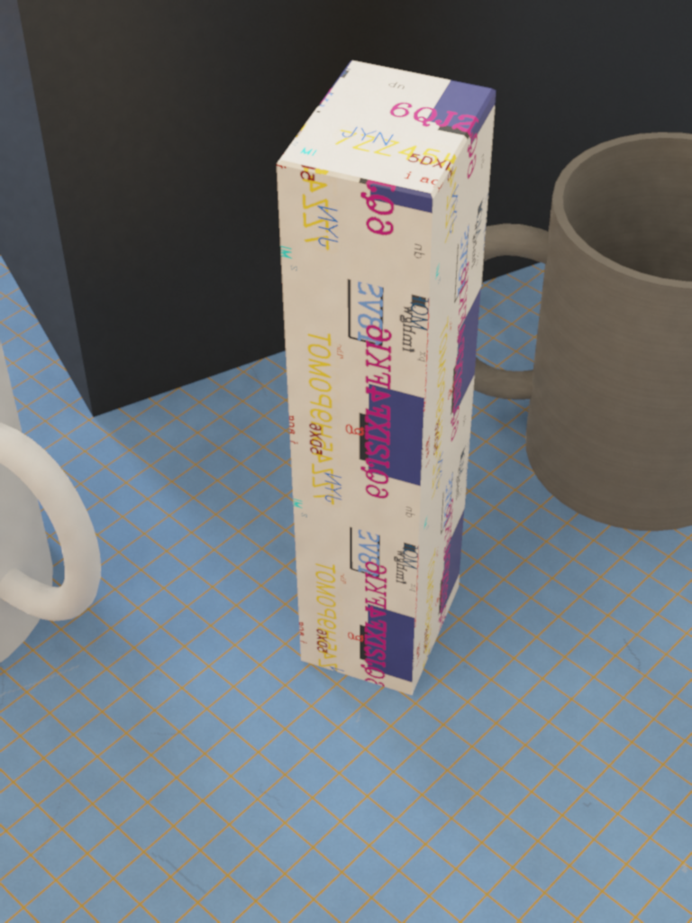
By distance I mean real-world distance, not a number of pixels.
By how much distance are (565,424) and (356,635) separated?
10.3 centimetres

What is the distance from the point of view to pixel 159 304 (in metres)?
0.52

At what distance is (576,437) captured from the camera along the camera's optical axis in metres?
0.48

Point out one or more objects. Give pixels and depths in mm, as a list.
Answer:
- mug (611, 334): 443 mm

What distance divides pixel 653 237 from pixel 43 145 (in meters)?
0.20

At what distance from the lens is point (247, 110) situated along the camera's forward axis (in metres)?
0.48

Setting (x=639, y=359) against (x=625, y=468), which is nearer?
(x=639, y=359)

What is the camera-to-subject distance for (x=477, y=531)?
496mm

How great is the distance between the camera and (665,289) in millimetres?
423

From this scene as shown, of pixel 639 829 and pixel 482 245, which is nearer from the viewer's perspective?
pixel 482 245

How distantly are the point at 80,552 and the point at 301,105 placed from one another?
0.574ft

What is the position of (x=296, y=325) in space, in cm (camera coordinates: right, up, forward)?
(-1.2, 3.3, 35.9)

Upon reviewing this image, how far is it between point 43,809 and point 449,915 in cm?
11.9

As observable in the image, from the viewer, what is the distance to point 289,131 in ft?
1.62

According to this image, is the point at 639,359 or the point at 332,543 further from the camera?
the point at 639,359

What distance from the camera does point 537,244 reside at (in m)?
0.46

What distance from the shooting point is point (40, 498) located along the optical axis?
0.39 metres

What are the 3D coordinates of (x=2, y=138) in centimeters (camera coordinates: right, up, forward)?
(-11.9, 11.1, 51.0)
